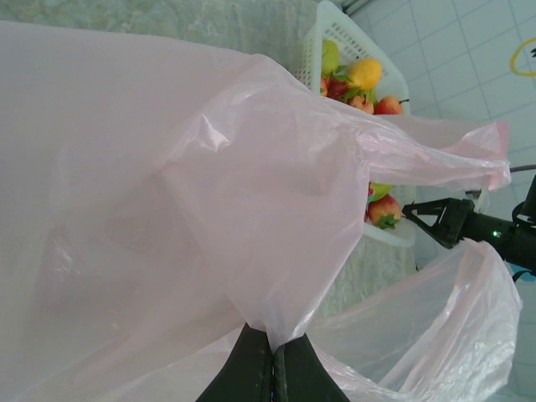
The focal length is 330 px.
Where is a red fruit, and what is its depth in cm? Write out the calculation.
Position in the image: (383, 211)
Opposite edges: (378, 200), (391, 227)
Size in the image = √((391 - 378)² + (227 - 200)²) = 30 px
Actual size ≈ 5.0 cm
Depth = focal length · actual size / size in the image = 330 · 5.0 / 30 = 55.0 cm
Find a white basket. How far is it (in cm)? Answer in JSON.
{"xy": [333, 25], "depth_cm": 50.5}
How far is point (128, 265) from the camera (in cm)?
31.1
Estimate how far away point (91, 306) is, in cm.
29.0
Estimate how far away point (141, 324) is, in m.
0.29
